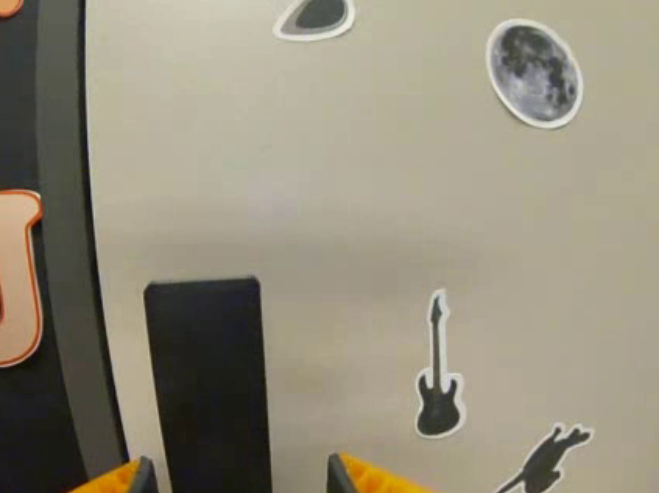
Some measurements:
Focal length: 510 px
**What's the camera's distance to the spot at pixel (591, 221)? Use mm. Just the number.**
173

**The spot at pixel (477, 73) — depth? Use mm. Just the number.**
158

**At what distance from the camera does the light grey shoe cabinet door at (412, 185) appear? Use mm. Just the number.**
157

**The spot at pixel (530, 212) is further than the spot at pixel (95, 108) by how much? Use mm. Just the number.**
32

**Nearer to camera: the spot at pixel (556, 76), or the spot at pixel (2, 470)?**
spot at pixel (556, 76)

**Quick sanity check: the spot at pixel (536, 117) more than 100mm out from the camera? Reply YES or NO.**
YES.

**Let me check the distance from the spot at pixel (477, 73) to the light grey shoe cabinet door at (412, 185). Use mm. Just the number.**
51

